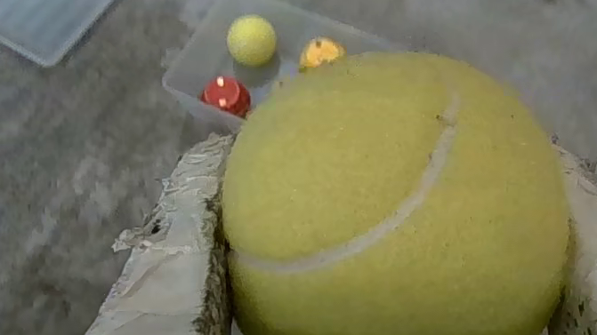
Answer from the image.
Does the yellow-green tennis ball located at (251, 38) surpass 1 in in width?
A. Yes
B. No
A

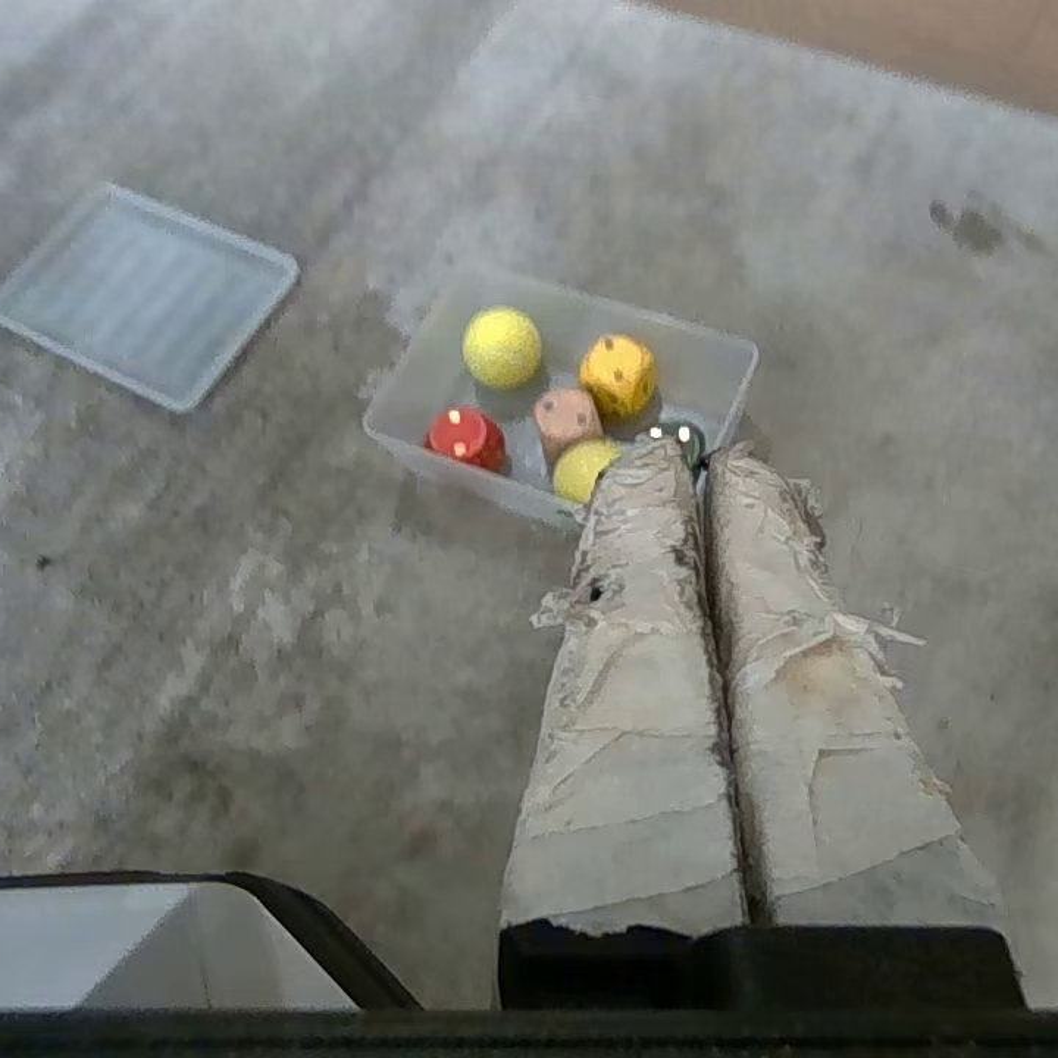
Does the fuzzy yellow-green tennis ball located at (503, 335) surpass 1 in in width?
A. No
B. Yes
B

